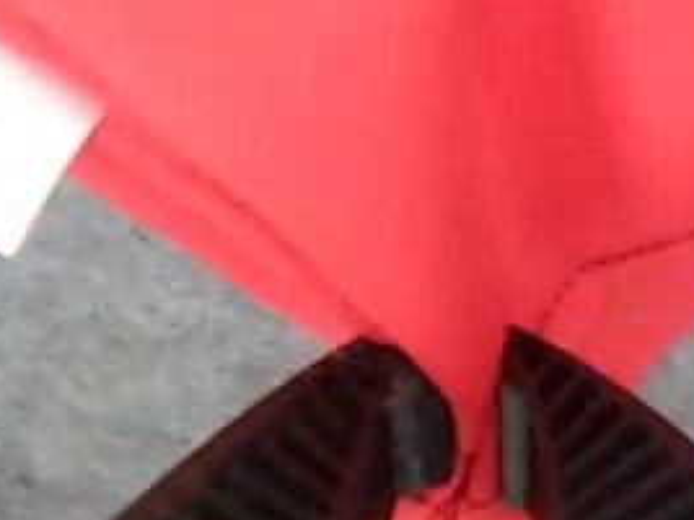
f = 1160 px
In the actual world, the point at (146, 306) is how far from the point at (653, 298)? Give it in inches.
3.4 in.
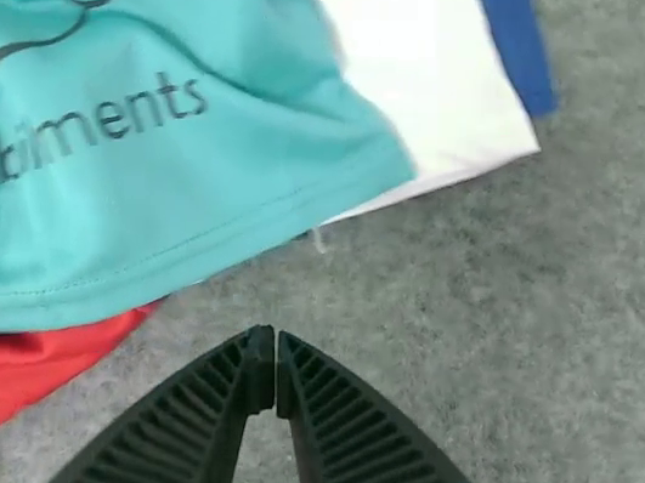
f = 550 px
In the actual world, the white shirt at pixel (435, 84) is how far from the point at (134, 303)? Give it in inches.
6.0 in.
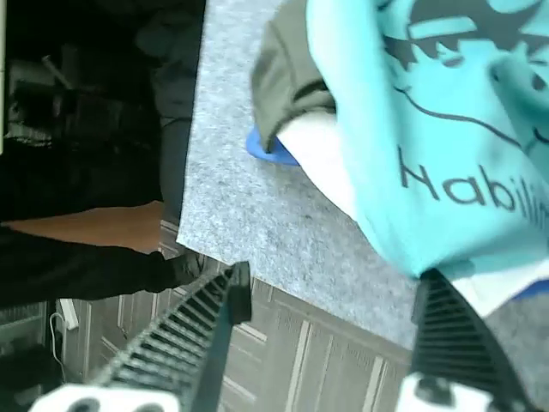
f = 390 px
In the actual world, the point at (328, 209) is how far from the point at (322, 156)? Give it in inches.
3.3 in.
